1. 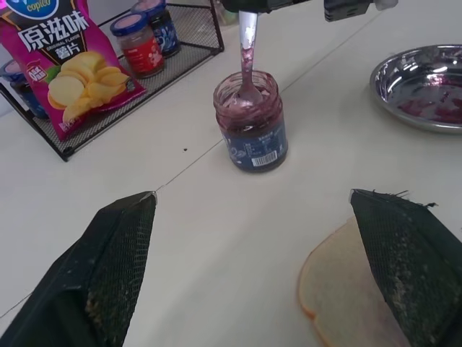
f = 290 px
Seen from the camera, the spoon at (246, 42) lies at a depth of 0.22 m.
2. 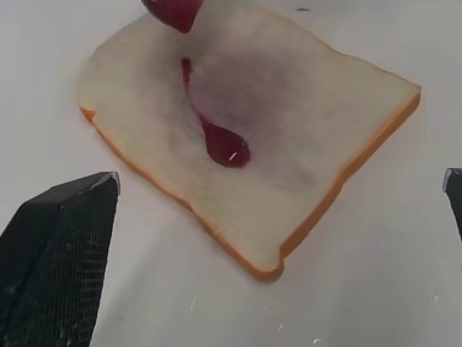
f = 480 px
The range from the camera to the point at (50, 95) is 0.23 m.
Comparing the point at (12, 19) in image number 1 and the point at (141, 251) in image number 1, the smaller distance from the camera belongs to the point at (141, 251) in image number 1.
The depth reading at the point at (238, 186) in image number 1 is 0.27 m.
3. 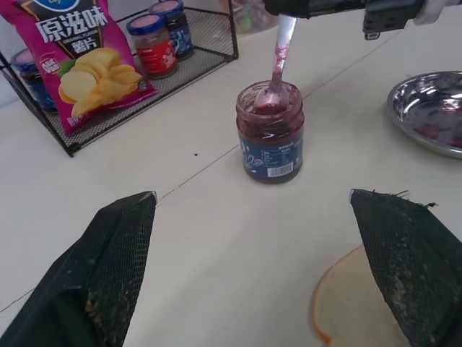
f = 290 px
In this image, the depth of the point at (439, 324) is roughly 0.06 m.
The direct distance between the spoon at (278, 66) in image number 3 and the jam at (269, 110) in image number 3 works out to 0.04 m.
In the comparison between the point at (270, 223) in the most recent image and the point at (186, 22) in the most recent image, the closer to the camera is the point at (270, 223) in the most recent image.
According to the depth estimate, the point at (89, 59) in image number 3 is 0.34 m from the camera.
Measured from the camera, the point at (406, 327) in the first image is 0.07 m away.
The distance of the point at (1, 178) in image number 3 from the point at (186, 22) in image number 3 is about 0.36 m.
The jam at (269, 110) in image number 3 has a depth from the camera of 0.23 m.
